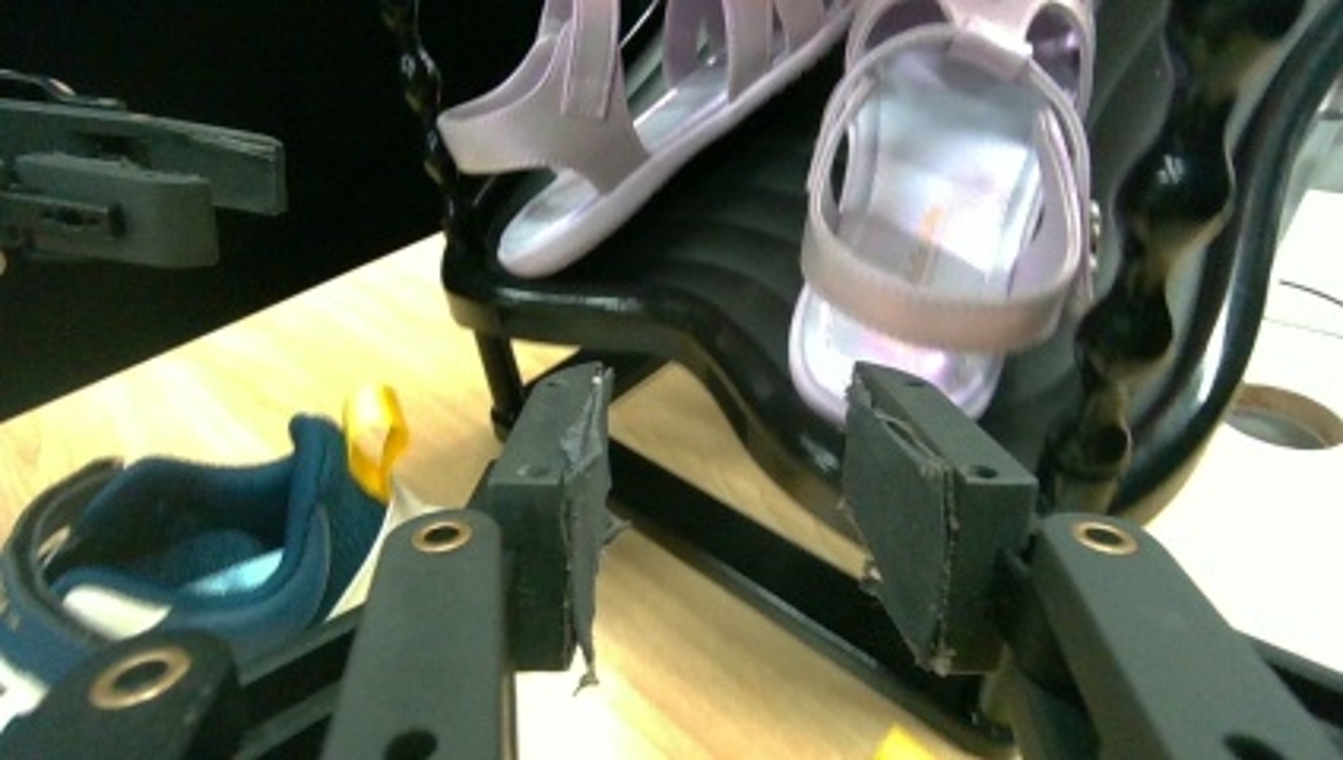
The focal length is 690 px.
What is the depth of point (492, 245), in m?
0.287
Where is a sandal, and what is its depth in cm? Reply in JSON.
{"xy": [945, 248], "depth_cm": 18.3}
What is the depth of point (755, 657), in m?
0.246
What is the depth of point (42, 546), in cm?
19.6
